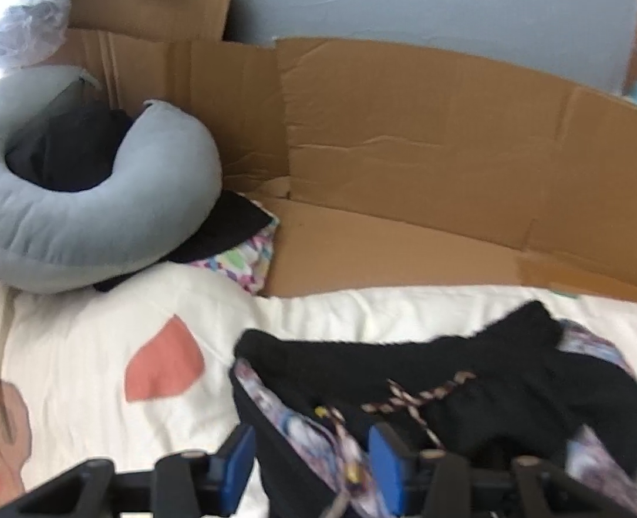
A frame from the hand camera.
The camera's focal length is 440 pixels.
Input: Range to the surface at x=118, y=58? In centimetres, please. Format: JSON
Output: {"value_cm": 40.1}
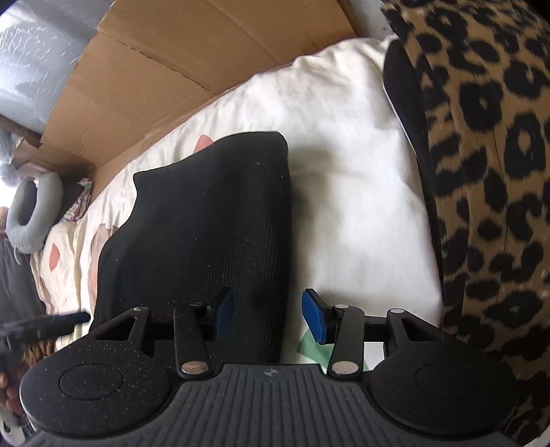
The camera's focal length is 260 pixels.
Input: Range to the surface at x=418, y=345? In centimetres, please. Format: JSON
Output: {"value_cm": 6.0}
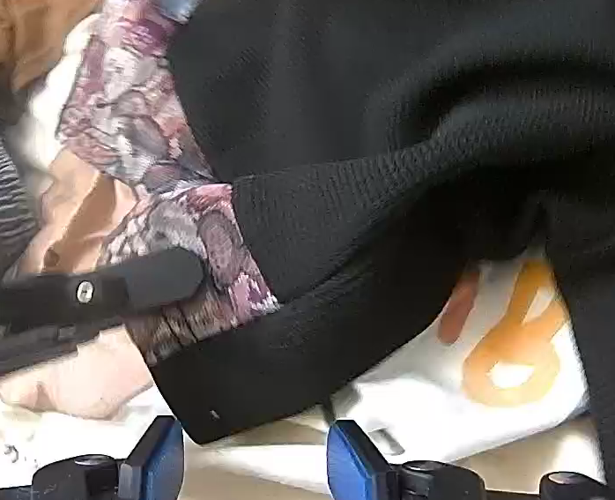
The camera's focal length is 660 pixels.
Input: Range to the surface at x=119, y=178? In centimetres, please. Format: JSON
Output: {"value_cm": 34.6}
